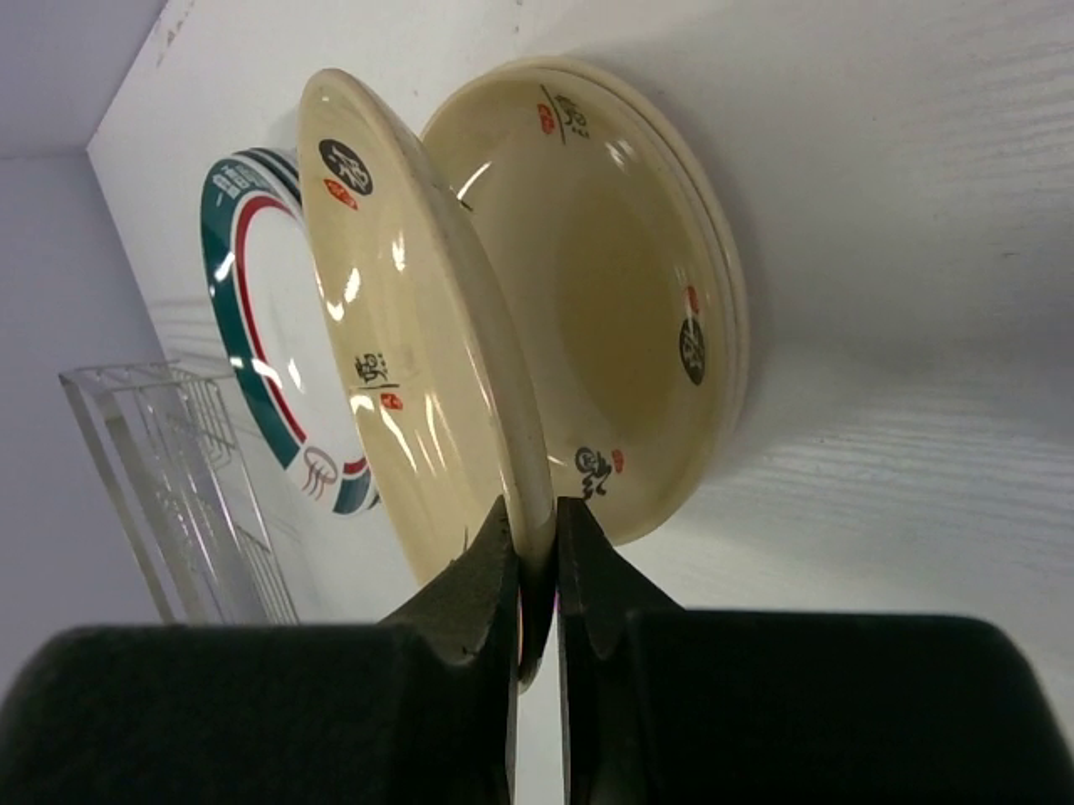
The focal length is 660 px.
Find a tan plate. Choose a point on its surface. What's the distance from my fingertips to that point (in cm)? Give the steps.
Where the fingertips would meet: at (536, 510), depth ≈ 14.9 cm
Tan plate: at (601, 227), depth ≈ 19.4 cm
Ahead = object depth - fingertip depth = 19.4 - 14.9 = 4.5 cm
Right of the fingertips ≈ 1.9 cm
Down from the fingertips ≈ -7.6 cm
Straight-line distance = sqrt(ahead^2 + right^2 + down^2) = sqrt(4.5^2 + 1.9^2 + (-7.6)^2) = 9.0 cm
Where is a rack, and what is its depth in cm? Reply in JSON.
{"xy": [158, 431], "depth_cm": 80.8}
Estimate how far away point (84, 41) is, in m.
0.46
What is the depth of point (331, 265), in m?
0.21
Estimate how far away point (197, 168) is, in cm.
48.5
